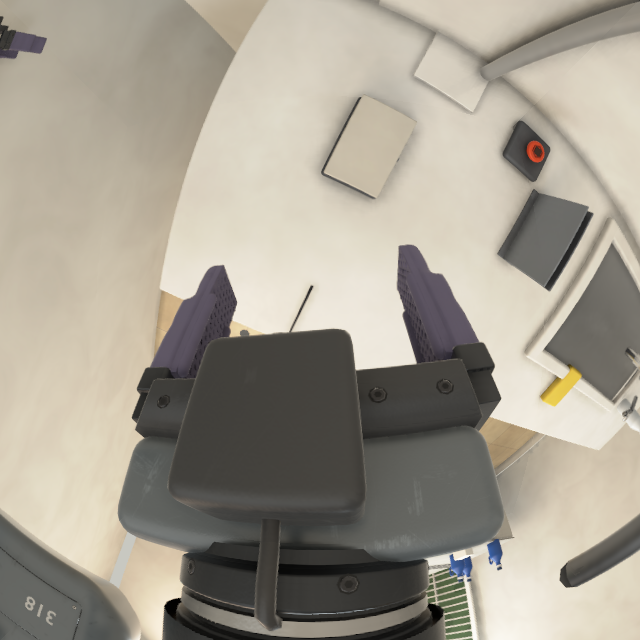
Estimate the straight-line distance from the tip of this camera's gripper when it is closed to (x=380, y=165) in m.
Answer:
0.310

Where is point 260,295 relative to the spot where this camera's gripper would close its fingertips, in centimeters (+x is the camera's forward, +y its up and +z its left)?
(38.8, 2.2, 11.1)

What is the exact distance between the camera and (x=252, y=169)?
427mm

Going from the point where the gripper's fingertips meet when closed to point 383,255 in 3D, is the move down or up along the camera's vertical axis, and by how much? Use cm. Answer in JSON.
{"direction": "up", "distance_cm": 9.1}

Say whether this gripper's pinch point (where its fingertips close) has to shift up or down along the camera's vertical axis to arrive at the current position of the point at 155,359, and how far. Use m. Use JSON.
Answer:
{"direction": "down", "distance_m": 0.041}

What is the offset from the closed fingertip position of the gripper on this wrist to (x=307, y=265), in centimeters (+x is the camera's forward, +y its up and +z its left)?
(35.5, 7.4, 1.8)

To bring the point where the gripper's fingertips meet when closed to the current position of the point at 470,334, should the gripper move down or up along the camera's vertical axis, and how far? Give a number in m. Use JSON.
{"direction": "down", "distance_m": 0.030}

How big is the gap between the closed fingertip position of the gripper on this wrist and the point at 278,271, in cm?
37.5

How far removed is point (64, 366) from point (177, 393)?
1.195 metres

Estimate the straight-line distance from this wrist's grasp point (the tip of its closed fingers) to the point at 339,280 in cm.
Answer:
37.2

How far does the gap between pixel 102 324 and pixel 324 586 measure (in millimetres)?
1381

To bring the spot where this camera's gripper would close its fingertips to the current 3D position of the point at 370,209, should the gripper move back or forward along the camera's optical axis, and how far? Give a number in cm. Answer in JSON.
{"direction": "forward", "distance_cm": 29.9}

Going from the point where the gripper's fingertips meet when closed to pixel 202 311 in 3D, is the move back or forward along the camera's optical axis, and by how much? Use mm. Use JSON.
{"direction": "back", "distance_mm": 35}

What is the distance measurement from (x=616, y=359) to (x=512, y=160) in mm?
827

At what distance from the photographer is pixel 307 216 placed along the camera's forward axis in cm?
46.7

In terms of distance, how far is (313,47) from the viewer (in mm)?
314

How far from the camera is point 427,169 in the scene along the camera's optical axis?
1.357 feet

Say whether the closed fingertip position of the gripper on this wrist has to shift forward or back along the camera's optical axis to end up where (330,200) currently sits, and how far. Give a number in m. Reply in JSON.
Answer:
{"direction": "forward", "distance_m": 0.295}

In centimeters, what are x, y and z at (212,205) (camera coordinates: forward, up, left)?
(45.8, 20.5, 19.2)

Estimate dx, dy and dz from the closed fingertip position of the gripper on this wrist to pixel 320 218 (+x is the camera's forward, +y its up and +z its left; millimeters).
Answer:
(311, 149, -5)
